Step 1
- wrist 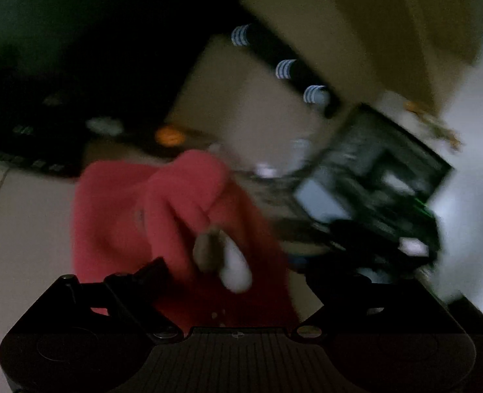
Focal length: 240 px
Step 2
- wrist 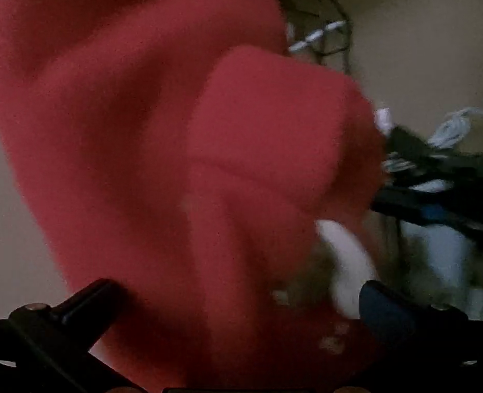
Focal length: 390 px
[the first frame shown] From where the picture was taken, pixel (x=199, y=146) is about 56 cm away.
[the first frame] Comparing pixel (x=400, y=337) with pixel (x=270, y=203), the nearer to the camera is pixel (x=400, y=337).
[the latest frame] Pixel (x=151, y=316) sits 13 cm from the camera.
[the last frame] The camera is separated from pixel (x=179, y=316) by 13 cm.
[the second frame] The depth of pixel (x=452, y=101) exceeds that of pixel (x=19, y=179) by 43 cm.
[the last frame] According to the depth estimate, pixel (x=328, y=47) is 48 cm from the camera.
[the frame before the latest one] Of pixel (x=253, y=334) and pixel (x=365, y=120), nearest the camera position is pixel (x=253, y=334).
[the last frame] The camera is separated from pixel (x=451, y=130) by 58 cm.
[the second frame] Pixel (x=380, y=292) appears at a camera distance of 12 cm.
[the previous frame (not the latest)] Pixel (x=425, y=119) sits 55 cm from the camera.
